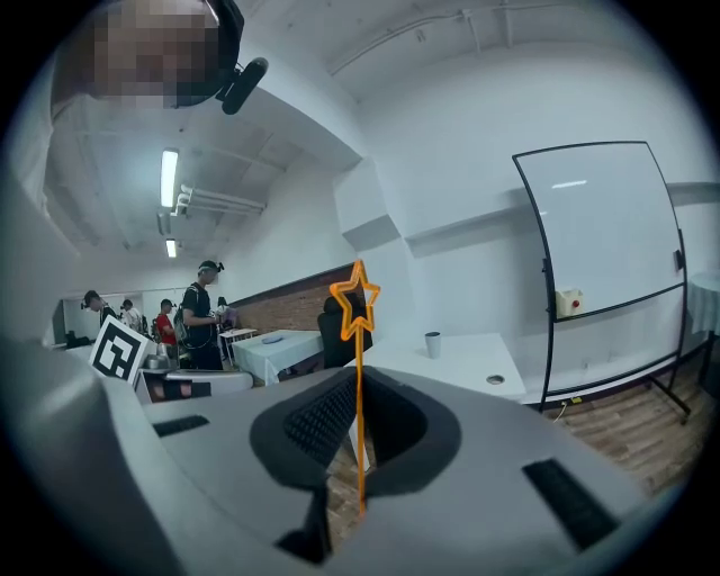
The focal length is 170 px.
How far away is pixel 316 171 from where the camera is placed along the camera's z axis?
5.619 ft

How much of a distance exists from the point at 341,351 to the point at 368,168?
1.492m

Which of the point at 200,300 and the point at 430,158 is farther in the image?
the point at 200,300

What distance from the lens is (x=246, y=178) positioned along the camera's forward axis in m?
2.074

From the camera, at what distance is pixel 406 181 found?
3.677 ft

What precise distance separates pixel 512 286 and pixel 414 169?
3.472 feet

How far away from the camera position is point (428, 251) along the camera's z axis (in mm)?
1211

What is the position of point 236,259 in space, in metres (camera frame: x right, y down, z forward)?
(-2.767, -0.579, 3.350)

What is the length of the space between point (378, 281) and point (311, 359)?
3.701ft

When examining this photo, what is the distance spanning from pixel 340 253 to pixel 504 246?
4.279ft

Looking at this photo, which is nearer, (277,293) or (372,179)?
(372,179)

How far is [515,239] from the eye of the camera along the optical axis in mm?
854

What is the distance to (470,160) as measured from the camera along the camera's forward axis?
85.3cm

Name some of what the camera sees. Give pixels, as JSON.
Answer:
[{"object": "star stick", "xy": [358, 332]}]

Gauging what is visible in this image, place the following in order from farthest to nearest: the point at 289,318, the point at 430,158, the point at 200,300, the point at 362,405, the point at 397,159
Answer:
1. the point at 289,318
2. the point at 200,300
3. the point at 397,159
4. the point at 430,158
5. the point at 362,405

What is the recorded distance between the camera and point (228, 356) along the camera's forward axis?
10.034 feet

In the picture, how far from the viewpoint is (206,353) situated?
138.6 centimetres

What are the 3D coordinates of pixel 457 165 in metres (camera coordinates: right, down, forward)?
(0.653, -0.795, 0.908)
